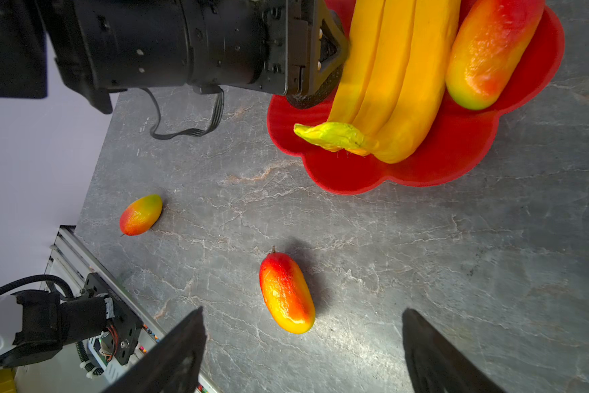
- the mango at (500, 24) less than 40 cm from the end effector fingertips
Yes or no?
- Yes
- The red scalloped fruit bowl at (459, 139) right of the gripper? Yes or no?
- Yes
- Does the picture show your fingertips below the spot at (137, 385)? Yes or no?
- No.
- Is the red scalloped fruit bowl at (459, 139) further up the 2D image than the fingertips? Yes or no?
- Yes.
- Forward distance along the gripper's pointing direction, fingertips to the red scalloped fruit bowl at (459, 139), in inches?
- 4.6 in.
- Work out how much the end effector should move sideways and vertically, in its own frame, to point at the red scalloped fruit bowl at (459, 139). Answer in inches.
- Right by 5.0 in and up by 1.7 in.
